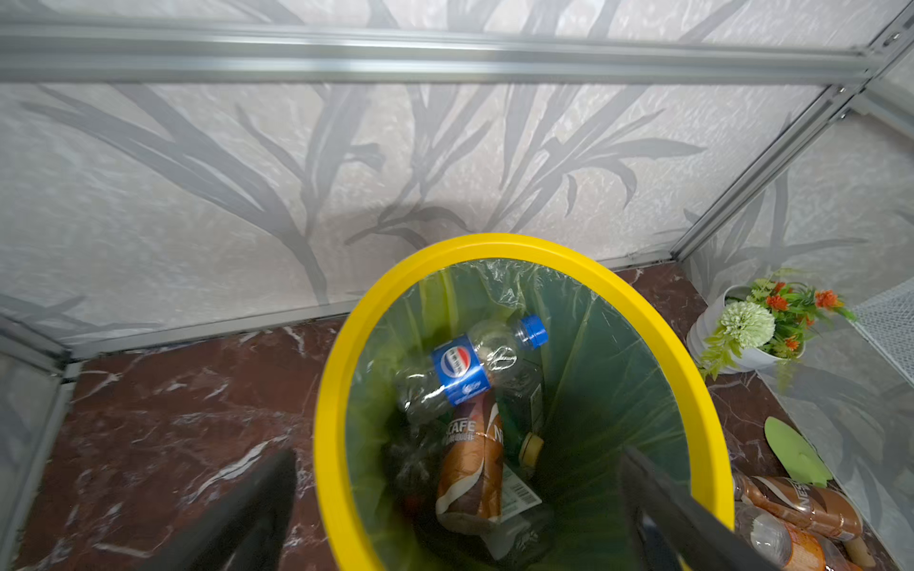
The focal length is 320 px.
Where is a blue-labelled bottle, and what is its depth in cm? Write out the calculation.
Position in the image: (477, 361)
Endpoints: (398, 394), (546, 333)
Apparent span = sqrt((546 - 398)^2 + (394 - 333)^2) = 160 px
Physical span ≈ 15.6 cm
Distance = focal length * physical span / apparent span = 320 * 15.6 / 160 = 31.2 cm
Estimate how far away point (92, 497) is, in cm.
38.9
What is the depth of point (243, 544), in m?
0.075
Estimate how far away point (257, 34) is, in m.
0.264
